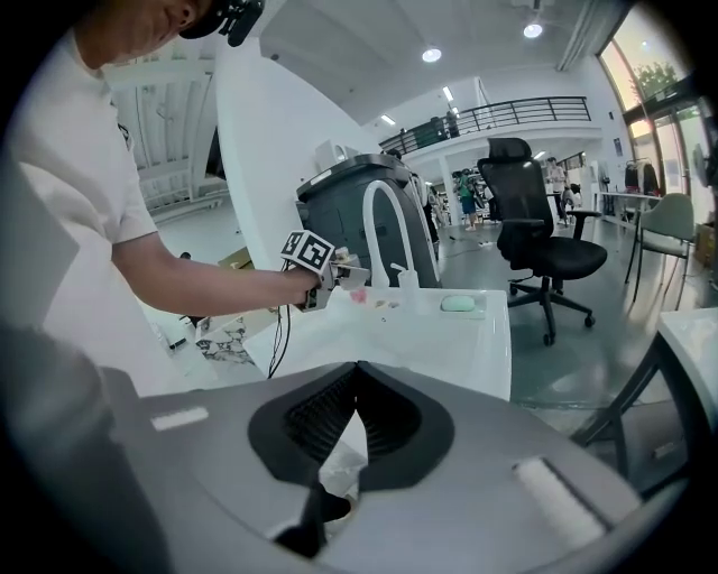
**which is deeper pixel (312,141) or pixel (242,379)**
Pixel (312,141)

**Is it pixel (276,153) or pixel (496,228) that's farther from the camera?**
Pixel (496,228)

**Compared with pixel (433,341), is pixel (394,166) farther from the camera? Write 1 for yes and 0 for no.**
1

**Estimate the distance that separates pixel (242,379) and pixel (276,153). Report lengths in cm.**
About 121.8 cm

**What's the depth of pixel (469,372) in this frame? Report lengths in cm.**
About 23.9 cm

**From pixel (496,228), how far is pixel (394,166)? Report lengths in cm.**
About 371.5 cm

**For the log: distance between pixel (312,141) and pixel (433,341)? Report lengths in cm.**
About 258.9 cm

